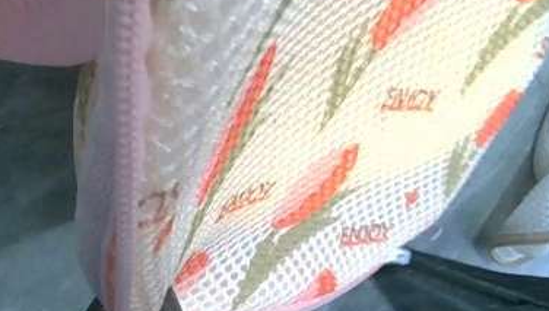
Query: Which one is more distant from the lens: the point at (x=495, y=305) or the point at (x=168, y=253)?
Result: point at (x=495, y=305)
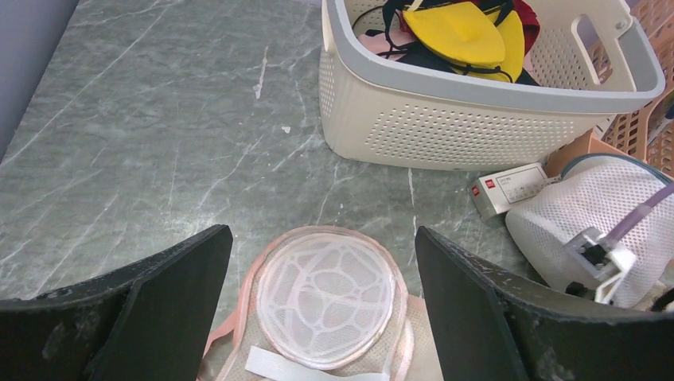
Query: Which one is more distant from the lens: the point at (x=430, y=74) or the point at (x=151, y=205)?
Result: point at (x=151, y=205)
